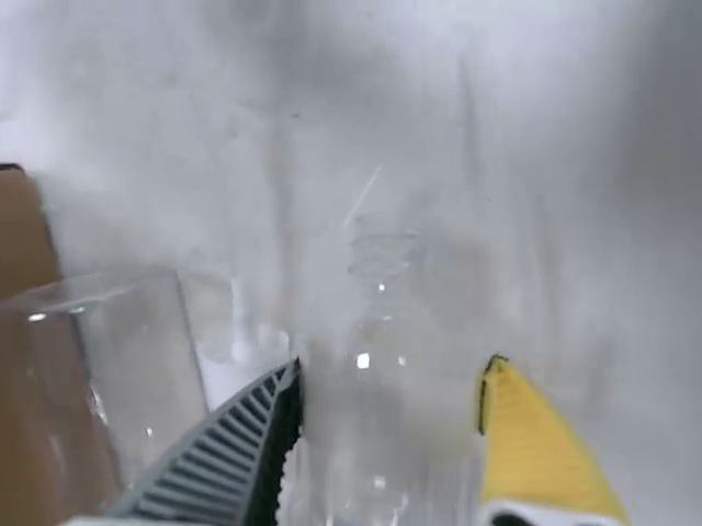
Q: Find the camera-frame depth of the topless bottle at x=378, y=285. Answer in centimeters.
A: 13.5 centimeters or so.
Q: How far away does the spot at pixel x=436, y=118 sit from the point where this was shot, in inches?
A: Approximately 4.8 inches.
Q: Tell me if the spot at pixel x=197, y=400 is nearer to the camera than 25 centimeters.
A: yep
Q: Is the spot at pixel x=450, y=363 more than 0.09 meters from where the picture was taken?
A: yep
